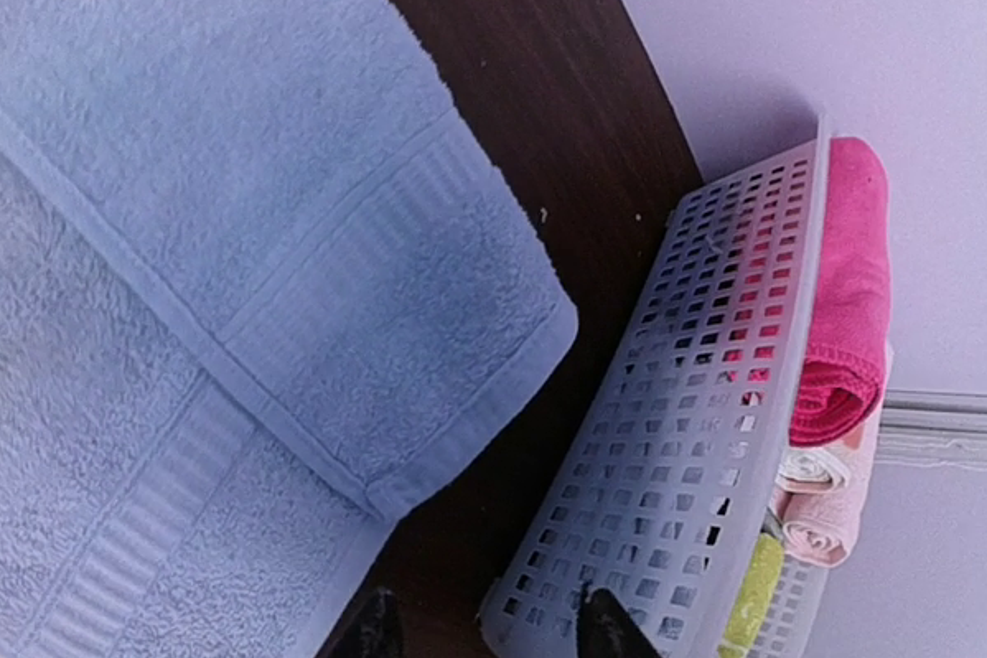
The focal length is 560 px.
Q1. In which direction, left or right, would the basket at (x=651, y=512) need to slide to be horizontally centred in this wrist-camera image?
(a) left (b) right
A1. (a) left

Q2. which way to slide the light blue towel at (x=256, y=297) so it lines up with the gripper, left or right in the photo?
(a) left (b) right
A2. (b) right

Q3. For reaching the basket at (x=651, y=512), does the light blue towel at (x=256, y=297) go up or down in the picture?
(a) down (b) up
A3. (a) down

